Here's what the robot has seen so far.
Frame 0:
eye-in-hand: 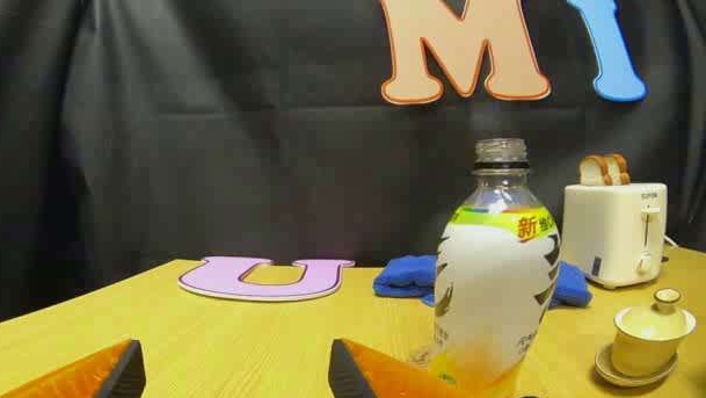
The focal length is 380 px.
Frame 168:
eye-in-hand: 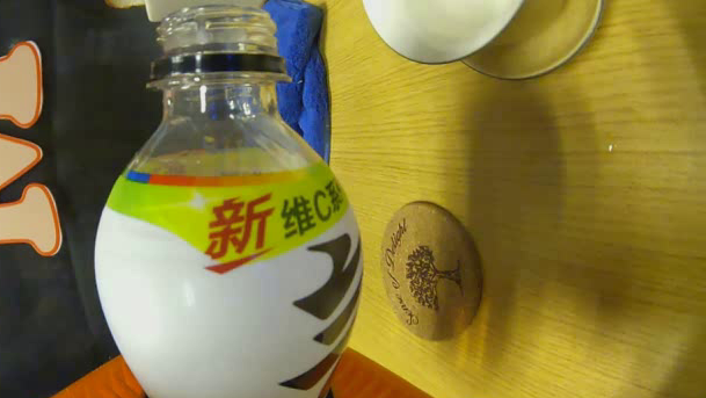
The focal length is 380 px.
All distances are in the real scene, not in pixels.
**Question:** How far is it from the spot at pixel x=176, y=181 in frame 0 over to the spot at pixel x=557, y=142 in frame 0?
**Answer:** About 111.2 cm

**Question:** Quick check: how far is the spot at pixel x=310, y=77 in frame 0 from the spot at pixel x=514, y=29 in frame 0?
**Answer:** About 64.4 cm

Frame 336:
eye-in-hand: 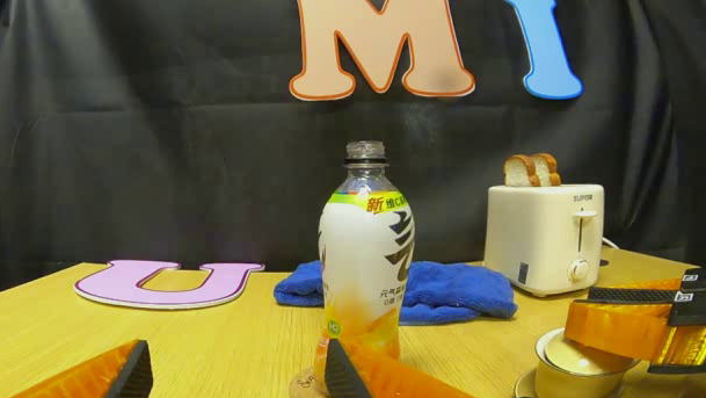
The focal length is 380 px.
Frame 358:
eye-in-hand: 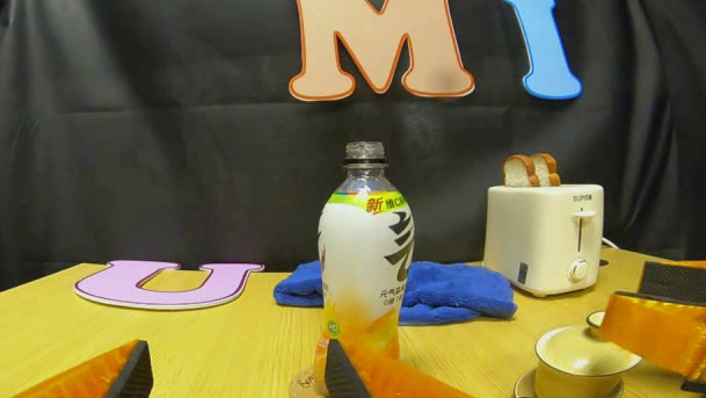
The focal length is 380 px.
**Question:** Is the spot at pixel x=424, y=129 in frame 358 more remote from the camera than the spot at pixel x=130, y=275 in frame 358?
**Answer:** Yes

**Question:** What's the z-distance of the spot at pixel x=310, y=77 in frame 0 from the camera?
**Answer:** About 93.1 cm

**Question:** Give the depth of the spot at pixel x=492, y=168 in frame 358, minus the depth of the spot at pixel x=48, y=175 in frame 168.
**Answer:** 22.0 cm

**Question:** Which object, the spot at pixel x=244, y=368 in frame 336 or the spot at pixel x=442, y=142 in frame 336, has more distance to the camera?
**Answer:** The spot at pixel x=442, y=142 in frame 336

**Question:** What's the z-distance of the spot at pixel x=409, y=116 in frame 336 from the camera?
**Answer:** About 72.8 cm

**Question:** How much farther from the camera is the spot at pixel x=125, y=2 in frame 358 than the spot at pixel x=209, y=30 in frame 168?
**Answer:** 50.1 cm

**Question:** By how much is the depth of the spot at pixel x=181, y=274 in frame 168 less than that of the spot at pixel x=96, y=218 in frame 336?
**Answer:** 53.7 cm

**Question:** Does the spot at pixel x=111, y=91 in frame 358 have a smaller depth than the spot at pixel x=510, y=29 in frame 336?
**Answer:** Yes

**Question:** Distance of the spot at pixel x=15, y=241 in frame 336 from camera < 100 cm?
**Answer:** Yes

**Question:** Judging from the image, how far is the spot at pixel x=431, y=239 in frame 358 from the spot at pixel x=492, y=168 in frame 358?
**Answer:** About 21.2 cm

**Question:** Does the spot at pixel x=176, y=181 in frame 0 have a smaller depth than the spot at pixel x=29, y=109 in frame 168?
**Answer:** No

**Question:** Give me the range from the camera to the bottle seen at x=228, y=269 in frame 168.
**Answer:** About 6.8 cm

